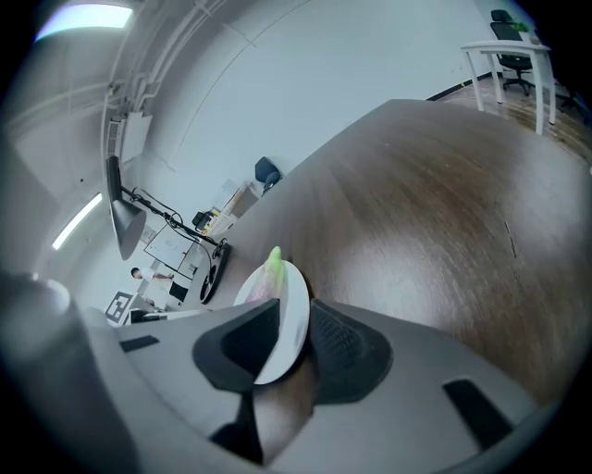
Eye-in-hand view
**Question:** Between the plate at pixel 289,316 and the point at 275,207, what's the distance? A rough figure will do. Use a full sentence.
**Answer:** The straight-line distance between the plate at pixel 289,316 and the point at 275,207 is 275 millimetres.

**Question:** So how far away from us is the plate at pixel 289,316 in this picture? A rough figure will do. Use a full sentence.
**Answer:** The plate at pixel 289,316 has a depth from the camera of 143 millimetres.

**Question:** How far does the point at 215,183 lie from the point of view of this shot? A rough figure will do. Use a full sentence.
**Answer:** The range from the camera to the point at 215,183 is 2402 millimetres.

